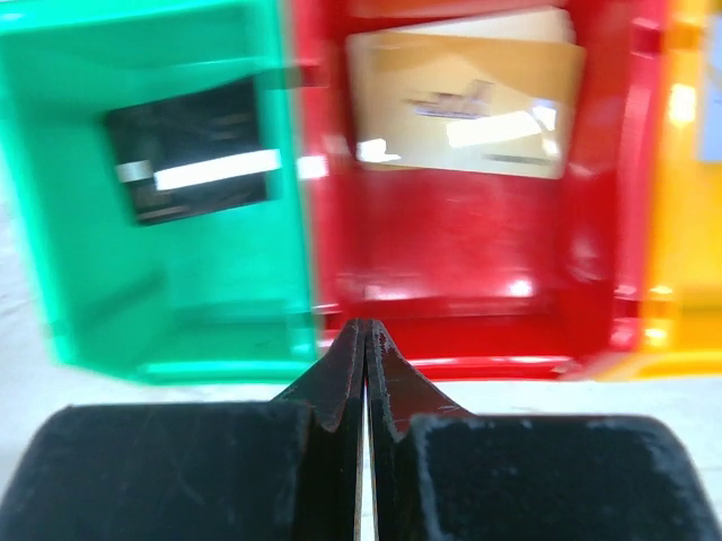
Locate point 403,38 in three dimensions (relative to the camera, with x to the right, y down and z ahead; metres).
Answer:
(0.014, -0.099, 0.183)

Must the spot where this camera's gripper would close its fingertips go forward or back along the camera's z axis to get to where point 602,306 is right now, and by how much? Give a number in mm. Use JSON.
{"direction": "forward", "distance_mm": 25}

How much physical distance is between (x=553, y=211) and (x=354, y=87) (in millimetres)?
115

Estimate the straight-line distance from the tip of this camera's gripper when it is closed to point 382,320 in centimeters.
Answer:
10.1

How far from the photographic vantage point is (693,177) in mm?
143

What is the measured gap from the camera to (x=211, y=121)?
0.663ft

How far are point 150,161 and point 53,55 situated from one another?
2.09 inches

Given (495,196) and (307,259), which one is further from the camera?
(495,196)

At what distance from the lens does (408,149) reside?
0.638 ft

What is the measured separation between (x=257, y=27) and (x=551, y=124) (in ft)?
0.399

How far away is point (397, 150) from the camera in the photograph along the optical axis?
0.640 feet

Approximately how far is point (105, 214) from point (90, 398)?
0.502 ft

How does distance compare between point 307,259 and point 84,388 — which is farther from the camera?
point 84,388

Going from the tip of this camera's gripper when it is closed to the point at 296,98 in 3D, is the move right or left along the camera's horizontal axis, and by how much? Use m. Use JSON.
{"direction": "left", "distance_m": 0.024}

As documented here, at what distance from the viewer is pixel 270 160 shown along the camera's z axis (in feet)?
0.670

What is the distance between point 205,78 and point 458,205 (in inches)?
5.69

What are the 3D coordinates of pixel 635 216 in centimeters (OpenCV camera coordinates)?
(9.1, -2.1, 15.0)

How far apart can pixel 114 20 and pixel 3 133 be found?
0.061 meters

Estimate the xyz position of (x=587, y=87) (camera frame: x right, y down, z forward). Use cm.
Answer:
(8.7, -7.6, 17.6)

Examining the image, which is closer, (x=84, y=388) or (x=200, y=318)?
(x=200, y=318)

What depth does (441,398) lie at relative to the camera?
8.1cm

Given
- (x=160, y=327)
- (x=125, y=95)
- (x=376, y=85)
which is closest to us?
(x=376, y=85)

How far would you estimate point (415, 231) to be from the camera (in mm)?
235

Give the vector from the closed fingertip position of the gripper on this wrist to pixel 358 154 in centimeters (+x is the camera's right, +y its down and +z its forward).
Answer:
(-0.4, -7.4, 5.4)

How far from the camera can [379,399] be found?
3.19 inches

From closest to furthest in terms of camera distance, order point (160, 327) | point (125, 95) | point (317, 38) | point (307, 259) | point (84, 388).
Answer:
point (317, 38)
point (307, 259)
point (125, 95)
point (160, 327)
point (84, 388)

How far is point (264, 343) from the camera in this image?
237 mm
